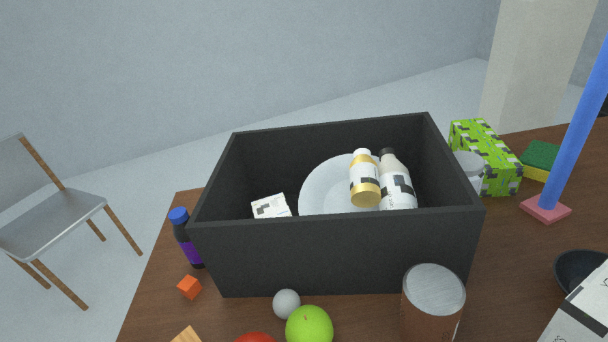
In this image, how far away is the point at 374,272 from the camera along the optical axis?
0.437 m

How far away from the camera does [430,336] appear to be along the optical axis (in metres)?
0.344

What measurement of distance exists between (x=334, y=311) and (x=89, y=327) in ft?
5.594

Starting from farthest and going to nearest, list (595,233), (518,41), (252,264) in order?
(518,41) → (595,233) → (252,264)

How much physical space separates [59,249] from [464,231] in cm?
257.6

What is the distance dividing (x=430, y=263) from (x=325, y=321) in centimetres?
15.5

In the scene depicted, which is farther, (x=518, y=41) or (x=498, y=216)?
(x=518, y=41)

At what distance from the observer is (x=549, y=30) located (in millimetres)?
1724

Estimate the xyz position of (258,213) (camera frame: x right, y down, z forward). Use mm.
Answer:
(-80, 75, 536)

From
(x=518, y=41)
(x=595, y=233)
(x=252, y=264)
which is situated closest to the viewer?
(x=252, y=264)

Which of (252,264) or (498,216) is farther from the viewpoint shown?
(498,216)

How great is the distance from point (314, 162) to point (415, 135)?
8.08 inches

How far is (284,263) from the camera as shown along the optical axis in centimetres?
43.8

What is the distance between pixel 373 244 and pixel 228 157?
0.304 metres

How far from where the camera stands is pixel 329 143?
603mm

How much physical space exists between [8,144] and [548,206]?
87.21 inches

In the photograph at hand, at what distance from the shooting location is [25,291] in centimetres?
181.6

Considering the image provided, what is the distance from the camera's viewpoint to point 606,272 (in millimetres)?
264

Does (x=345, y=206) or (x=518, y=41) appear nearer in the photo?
(x=345, y=206)

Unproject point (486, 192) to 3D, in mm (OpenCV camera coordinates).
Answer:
(354, 41, 588)

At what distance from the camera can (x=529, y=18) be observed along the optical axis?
167.5 centimetres

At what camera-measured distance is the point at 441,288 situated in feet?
1.100

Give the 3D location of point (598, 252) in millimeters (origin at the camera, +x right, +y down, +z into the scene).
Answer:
(423, 117, 435)
